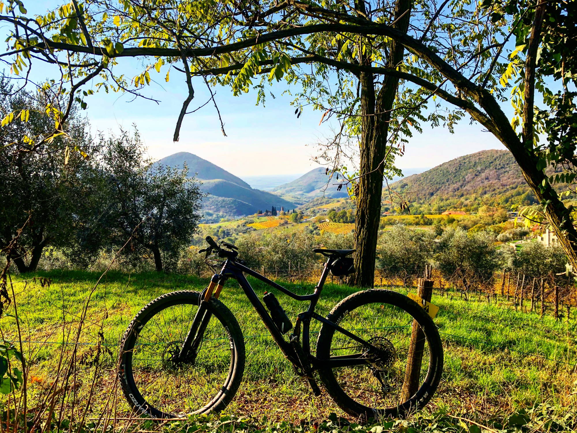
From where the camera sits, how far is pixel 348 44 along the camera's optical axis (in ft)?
19.0

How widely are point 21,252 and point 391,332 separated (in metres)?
3.94

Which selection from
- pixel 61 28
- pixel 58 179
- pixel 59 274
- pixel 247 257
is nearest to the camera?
pixel 61 28

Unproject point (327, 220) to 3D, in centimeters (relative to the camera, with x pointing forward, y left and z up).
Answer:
(7225, -858, -87)

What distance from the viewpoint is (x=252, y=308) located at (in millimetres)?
5414

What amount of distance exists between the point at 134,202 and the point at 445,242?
29.3m

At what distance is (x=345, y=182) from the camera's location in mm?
4355

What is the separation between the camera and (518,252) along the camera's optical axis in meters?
30.4

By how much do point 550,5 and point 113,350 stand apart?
5.59 m

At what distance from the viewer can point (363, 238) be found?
706 cm

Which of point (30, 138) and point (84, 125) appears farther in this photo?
point (84, 125)

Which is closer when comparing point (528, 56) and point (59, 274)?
point (528, 56)

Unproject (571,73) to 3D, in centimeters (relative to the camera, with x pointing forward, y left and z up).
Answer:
(334, -292, 148)

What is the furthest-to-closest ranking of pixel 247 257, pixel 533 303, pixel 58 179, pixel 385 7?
pixel 247 257 → pixel 58 179 → pixel 533 303 → pixel 385 7

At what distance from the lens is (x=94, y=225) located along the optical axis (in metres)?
12.4

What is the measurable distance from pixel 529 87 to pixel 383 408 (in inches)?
124

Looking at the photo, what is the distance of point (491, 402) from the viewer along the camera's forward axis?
2.92 metres

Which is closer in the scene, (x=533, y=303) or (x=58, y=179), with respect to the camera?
(x=533, y=303)

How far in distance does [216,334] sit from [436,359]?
6.09ft

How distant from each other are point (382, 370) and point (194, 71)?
9.69ft

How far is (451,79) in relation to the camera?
3.21 m

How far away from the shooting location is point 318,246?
3822 centimetres

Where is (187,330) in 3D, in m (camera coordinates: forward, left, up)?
(2.67, 0.83, -0.94)
